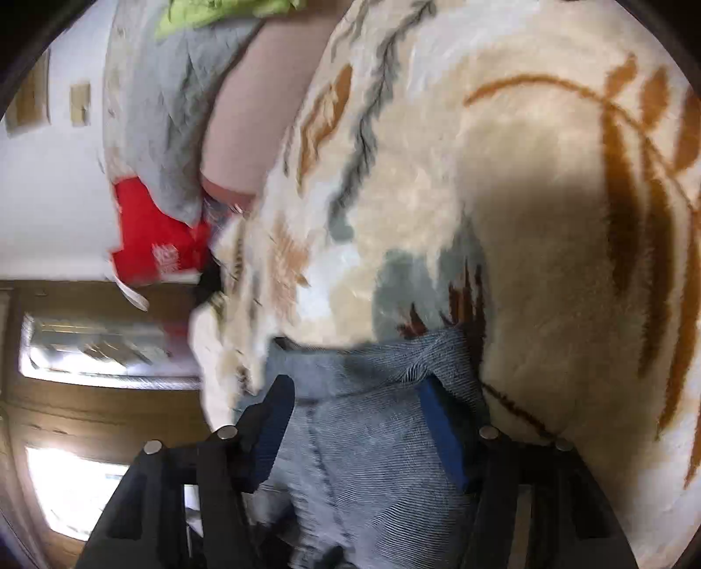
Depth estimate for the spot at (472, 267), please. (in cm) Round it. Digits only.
9

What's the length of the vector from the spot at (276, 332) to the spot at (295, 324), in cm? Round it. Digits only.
7

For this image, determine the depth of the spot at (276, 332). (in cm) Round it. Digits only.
32

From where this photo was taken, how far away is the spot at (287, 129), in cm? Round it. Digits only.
40

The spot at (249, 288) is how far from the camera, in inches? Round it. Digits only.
19

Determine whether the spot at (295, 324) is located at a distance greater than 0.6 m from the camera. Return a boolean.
False

